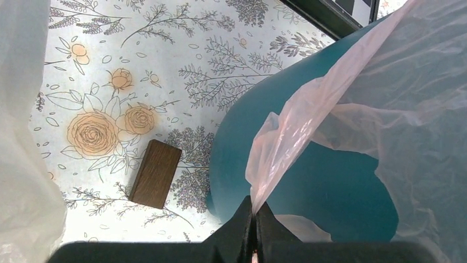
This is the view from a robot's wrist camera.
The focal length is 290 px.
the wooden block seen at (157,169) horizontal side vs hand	left
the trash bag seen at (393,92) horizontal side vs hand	right
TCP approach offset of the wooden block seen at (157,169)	8.2 cm
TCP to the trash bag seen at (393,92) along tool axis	4.3 cm
